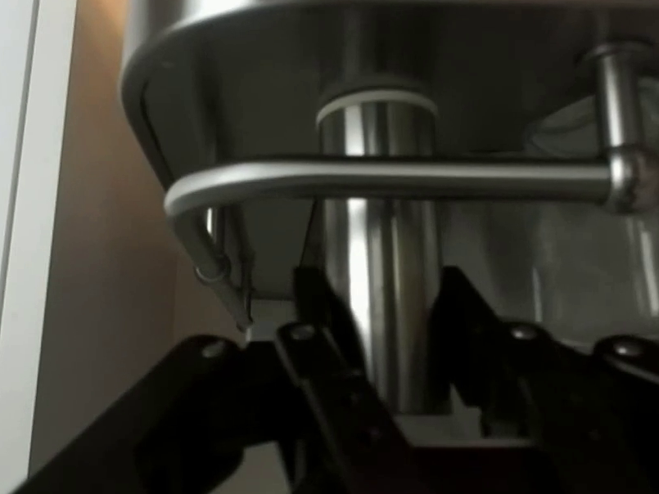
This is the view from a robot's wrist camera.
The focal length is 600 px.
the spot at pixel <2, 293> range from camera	10 inches.
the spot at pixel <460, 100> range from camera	6 inches.
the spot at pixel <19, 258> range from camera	10 inches.
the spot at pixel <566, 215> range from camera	6 inches.
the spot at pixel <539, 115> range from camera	7 inches.
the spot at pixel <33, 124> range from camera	10 inches.
